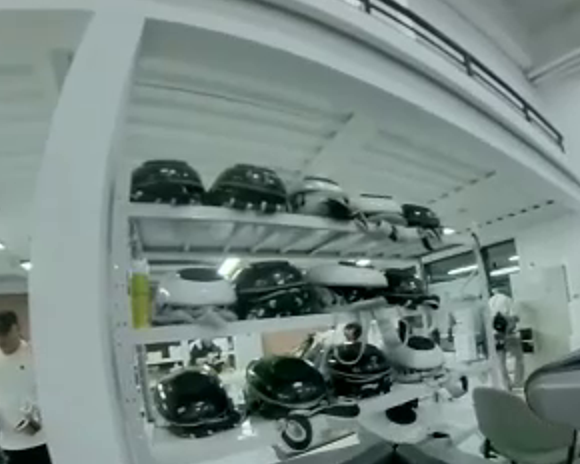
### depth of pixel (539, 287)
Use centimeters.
331.6 cm.

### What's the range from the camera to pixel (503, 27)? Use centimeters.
332.0 cm.

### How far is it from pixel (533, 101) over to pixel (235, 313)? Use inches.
202.9 in.

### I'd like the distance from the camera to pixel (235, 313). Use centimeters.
116.4 cm.

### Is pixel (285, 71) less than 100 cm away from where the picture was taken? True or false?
False.

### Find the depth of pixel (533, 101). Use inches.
142.9 in.

